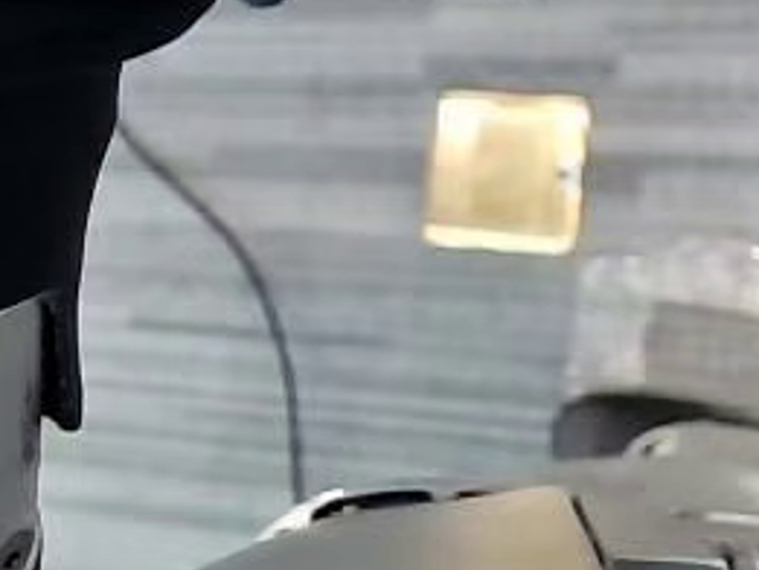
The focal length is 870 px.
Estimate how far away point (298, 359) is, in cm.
62.2
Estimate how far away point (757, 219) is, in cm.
56.4
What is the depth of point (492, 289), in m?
0.597
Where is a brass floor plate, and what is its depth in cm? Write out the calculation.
Position in the image: (507, 158)
Opposite edges: (501, 251), (512, 94)
Size in the image = sqrt((512 - 501)**2 + (251 - 94)**2) = 157 px
Actual size ~ 11.4 cm
Depth = focal length * actual size / size in the image = 870 * 11.4 / 157 = 63.2 cm
